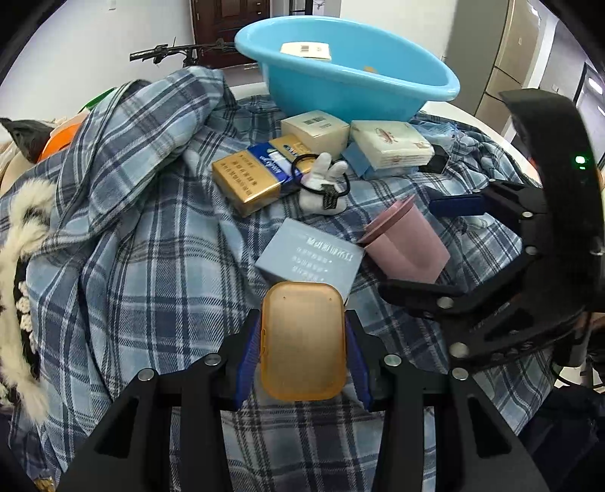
Would you say the plaid cloth located at 151,265 or the amber case located at 303,340 is farther from the camera? Tell me briefly.
=> Probably the plaid cloth.
How much is the distance from the plaid cloth located at 151,265 to the point at 171,256? Tell me briefly.
=> Roughly 1.8 cm in a straight line.
How much extra distance from the camera does the cream box located at 315,128 have compared with the pale blue box located at 310,255? Tell me briefly.
=> by 4.3 cm
What's the range from the camera to the pink cup located at 407,246? Answer in a sentence.
=> It's roughly 14.5 cm from the lens.
What's the camera's distance to the point at 341,286? Tell me briefly.
=> About 14.3 cm.
Figure out the depth difference between the white plush toy located at 323,189 and the closer point at 107,190
Tell me briefly.
=> Around 6.4 cm deeper.
What's the camera depth reading for the point at 158,231? Answer in a sentence.
=> I'd say 14.8 cm.
Which is farther away in this picture, the point at 381,430 or the point at 171,256? Answer in a sentence.
=> The point at 171,256 is the more distant one.
